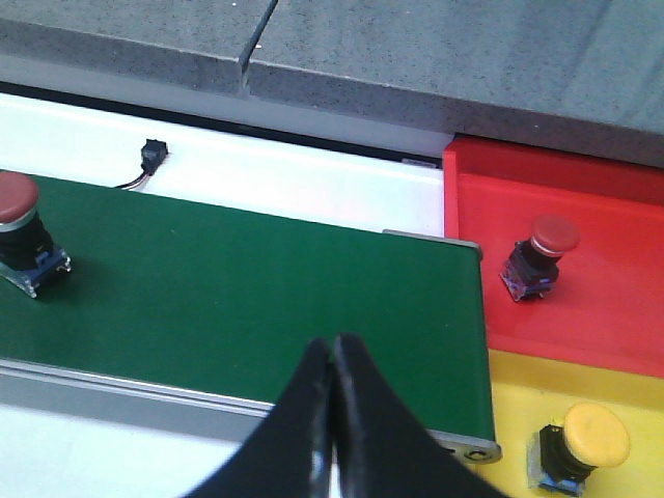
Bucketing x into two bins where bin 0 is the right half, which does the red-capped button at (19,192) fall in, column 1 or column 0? column 1
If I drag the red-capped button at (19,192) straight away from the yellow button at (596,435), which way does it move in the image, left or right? left
